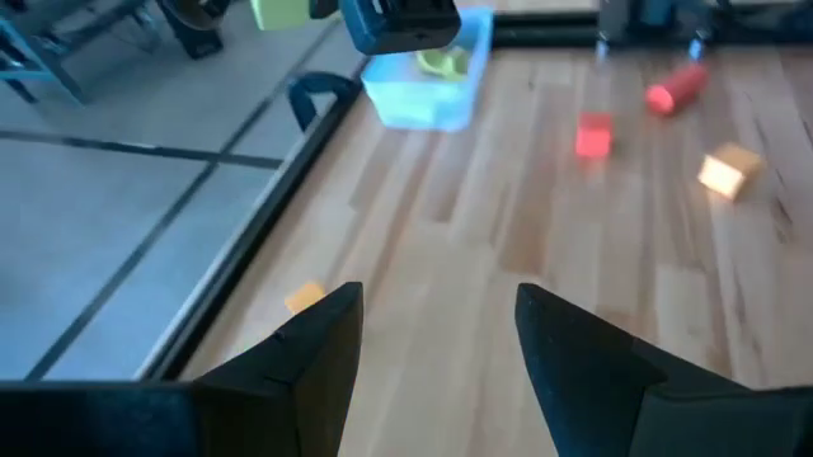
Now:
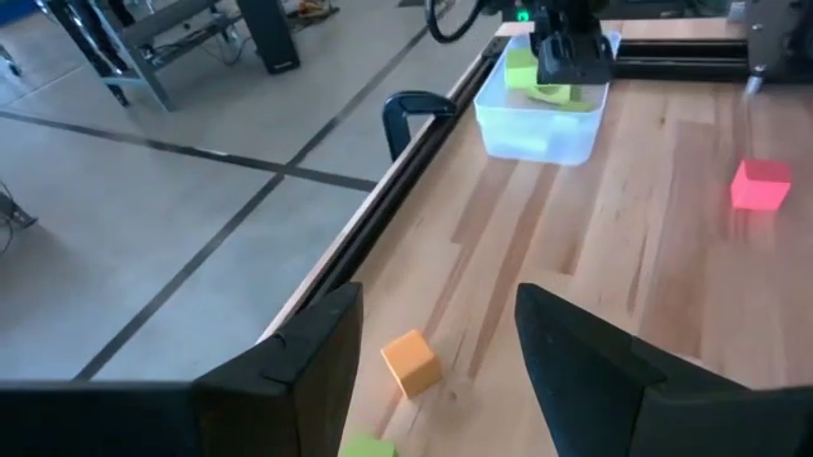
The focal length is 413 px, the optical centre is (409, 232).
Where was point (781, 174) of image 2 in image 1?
[608, 123]
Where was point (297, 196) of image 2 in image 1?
[234, 183]
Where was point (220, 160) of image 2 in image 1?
[146, 153]
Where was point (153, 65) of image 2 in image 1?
[57, 55]
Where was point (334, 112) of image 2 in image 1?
[264, 94]
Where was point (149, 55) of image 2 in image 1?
[50, 44]
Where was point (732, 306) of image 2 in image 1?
[567, 234]
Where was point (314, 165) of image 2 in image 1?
[249, 151]
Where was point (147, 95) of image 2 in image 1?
[56, 89]
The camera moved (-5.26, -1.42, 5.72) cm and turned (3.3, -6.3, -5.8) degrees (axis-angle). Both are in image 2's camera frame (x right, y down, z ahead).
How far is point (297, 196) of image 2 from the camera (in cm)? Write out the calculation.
Match in image 1: (234, 183)
Lens distortion: small
With the camera's turn undone = (234, 183) rotated by (-3.3, 6.3, 5.8) degrees = (291, 194)
Parallax in x = 291 - 297 = -6 px, too small to triangulate
Estimated depth ≈ 195.2 cm
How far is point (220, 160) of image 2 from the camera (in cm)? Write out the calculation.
Match in image 1: (146, 153)
Lens distortion: small
With the camera's turn undone = (146, 153) rotated by (-3.3, 6.3, 5.8) degrees = (215, 159)
Parallax in x = 215 - 220 = -5 px, too small to triangulate
Estimated depth ≈ 234.1 cm
